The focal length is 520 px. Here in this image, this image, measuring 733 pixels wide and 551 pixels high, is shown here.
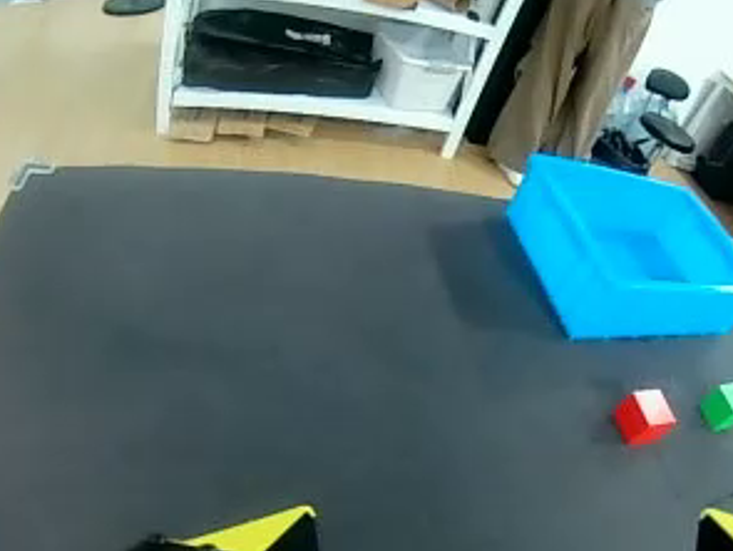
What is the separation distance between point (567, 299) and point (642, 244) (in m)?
0.20

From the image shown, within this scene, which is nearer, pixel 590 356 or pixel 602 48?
pixel 590 356

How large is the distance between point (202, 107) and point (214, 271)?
164.0 centimetres

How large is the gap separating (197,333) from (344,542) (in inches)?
5.95

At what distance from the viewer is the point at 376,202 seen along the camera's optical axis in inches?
18.25

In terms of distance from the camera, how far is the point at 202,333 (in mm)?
314

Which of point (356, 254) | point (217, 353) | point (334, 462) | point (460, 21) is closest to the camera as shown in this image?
point (334, 462)

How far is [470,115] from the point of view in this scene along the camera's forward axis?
207.9 centimetres

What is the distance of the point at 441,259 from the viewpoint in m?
0.43

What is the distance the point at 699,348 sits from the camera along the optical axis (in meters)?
0.42

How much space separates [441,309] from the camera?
38.5cm

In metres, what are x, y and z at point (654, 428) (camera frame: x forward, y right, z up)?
(0.312, 0.197, -0.106)

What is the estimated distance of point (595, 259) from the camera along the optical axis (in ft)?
1.18

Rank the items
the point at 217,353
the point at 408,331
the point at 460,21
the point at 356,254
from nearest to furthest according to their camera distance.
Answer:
the point at 217,353, the point at 408,331, the point at 356,254, the point at 460,21

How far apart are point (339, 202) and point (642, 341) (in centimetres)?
29.2

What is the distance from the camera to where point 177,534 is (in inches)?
8.82

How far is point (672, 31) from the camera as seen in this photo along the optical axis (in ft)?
6.76

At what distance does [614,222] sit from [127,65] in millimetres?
2210

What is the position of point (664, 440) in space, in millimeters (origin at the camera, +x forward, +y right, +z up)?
(331, 219, -124)

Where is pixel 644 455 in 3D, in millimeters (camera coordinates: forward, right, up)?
(318, 194, -129)

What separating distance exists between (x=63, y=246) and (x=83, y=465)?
0.17 metres

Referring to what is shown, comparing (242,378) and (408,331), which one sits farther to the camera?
(408,331)

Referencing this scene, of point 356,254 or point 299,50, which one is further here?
point 299,50
